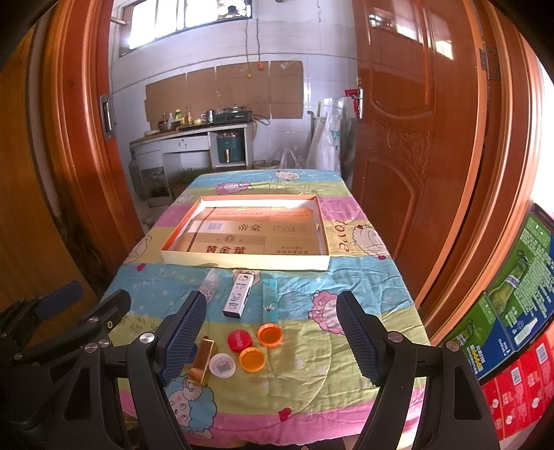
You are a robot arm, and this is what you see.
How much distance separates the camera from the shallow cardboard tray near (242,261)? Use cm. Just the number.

35.0

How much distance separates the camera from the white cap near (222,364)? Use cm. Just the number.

21.4

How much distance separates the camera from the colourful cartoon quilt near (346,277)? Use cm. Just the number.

33.3

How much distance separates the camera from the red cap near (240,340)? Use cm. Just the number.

23.8

